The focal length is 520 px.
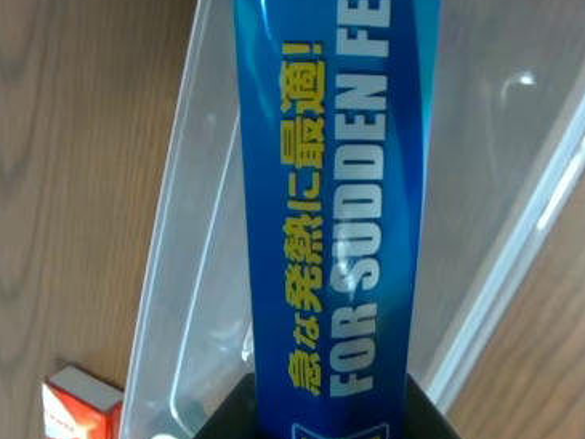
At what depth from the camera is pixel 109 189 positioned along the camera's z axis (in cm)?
37.2

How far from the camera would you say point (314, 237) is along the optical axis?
65 mm

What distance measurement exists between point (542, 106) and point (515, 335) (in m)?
0.114

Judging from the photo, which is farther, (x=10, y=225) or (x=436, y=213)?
(x=10, y=225)

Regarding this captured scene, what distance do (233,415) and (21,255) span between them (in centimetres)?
42.7

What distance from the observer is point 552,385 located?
25.2 cm

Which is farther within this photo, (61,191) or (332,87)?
(61,191)

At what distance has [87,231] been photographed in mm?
396

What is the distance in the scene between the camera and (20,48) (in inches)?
14.84

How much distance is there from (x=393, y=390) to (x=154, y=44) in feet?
0.973

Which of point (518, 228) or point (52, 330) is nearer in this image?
point (518, 228)

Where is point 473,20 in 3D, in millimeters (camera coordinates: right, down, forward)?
(81, -89, 228)

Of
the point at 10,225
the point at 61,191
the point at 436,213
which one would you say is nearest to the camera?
the point at 436,213

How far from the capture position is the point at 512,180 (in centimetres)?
23.7

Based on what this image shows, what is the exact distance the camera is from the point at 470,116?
0.784 feet

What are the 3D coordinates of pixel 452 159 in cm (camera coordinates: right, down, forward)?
(7.8, -2.9, 24.8)

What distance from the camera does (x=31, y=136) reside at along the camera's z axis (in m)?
0.396

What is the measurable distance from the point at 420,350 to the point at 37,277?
32.3 centimetres

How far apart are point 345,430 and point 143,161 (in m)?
0.307

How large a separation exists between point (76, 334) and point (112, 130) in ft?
0.602

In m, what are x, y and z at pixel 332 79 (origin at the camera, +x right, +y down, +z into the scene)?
(0.005, -0.016, 0.061)

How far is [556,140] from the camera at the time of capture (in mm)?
223

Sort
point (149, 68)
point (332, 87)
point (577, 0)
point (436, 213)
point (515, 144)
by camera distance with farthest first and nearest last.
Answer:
point (149, 68) → point (436, 213) → point (515, 144) → point (577, 0) → point (332, 87)
